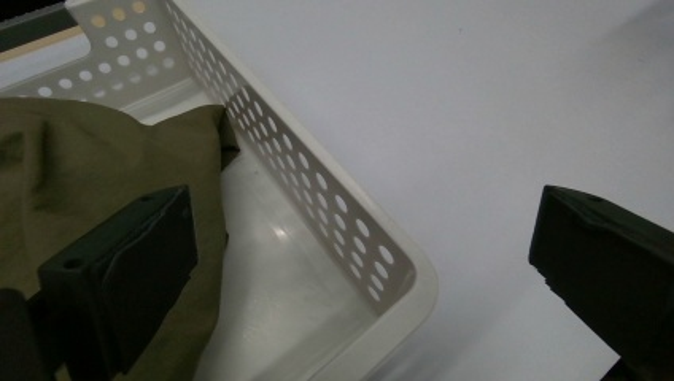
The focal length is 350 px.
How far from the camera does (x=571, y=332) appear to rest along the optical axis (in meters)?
0.185

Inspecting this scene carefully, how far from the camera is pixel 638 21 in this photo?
0.330 m

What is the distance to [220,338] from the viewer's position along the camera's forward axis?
0.188 meters

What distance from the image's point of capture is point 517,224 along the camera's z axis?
0.220 meters

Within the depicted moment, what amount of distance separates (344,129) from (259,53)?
0.422 feet

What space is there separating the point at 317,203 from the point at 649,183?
0.752 feet

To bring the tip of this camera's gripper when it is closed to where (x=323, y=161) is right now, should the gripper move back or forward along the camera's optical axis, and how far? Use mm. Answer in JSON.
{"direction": "forward", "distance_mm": 33}

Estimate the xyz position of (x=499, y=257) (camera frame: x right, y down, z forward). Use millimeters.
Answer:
(99, 41, 208)

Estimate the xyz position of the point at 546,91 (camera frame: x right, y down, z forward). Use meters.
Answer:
(0.173, -0.083, 0.284)

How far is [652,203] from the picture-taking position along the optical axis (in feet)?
0.738

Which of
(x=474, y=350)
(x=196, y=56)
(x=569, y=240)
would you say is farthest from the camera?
(x=196, y=56)

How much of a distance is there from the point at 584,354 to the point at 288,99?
0.860 feet

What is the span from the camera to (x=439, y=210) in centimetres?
22.7

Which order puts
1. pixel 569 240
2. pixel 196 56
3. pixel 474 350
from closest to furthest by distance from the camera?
pixel 569 240, pixel 474 350, pixel 196 56

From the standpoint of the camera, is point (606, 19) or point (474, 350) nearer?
point (474, 350)

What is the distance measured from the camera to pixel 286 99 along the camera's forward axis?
29.3 cm

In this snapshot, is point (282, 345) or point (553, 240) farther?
point (282, 345)

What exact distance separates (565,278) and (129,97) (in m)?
0.329

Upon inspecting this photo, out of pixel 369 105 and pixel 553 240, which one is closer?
pixel 553 240

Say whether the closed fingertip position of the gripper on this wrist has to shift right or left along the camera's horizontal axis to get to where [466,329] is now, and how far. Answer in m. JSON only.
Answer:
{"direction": "right", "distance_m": 0.061}

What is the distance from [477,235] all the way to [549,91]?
0.511ft

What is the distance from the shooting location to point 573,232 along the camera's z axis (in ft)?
0.248

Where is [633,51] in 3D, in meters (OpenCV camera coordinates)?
(0.265, -0.125, 0.307)

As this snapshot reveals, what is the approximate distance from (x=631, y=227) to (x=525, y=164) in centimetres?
19.6

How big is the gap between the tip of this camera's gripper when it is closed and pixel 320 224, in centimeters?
8.4

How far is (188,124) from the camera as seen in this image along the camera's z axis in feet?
0.738

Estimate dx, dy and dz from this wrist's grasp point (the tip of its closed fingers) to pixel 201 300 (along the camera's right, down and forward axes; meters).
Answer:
(-0.074, 0.044, 0.049)
